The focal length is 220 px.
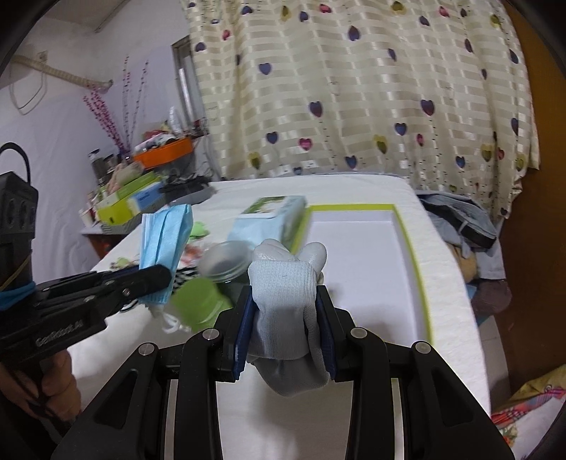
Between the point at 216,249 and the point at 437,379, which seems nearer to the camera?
the point at 437,379

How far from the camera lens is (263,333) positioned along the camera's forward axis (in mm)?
97

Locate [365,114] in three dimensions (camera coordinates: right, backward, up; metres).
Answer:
(0.293, -0.629, 0.426)

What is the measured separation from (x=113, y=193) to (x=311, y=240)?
0.69 metres

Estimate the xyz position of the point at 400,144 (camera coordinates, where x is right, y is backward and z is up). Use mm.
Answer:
(414, -629, 325)

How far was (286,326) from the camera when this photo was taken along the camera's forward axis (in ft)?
0.31

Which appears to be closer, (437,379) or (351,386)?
(437,379)

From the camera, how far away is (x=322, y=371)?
9.2 cm

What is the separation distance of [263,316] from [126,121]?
1.28m

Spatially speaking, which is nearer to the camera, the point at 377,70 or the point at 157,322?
the point at 157,322

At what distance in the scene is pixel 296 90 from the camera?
2.145 feet

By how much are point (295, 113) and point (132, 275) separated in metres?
0.76

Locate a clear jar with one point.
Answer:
[226,262]

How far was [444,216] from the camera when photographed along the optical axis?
1.753 feet

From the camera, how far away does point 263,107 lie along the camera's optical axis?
674mm

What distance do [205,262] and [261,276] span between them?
0.16m

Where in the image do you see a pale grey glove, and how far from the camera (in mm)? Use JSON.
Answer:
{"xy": [283, 293], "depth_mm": 108}

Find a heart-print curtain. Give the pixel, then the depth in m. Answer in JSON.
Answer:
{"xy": [353, 88], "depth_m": 0.580}

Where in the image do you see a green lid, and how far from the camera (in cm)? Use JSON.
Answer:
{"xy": [198, 301], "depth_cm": 19.9}

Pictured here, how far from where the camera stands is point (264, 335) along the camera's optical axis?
9.7cm

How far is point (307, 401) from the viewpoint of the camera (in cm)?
14.8
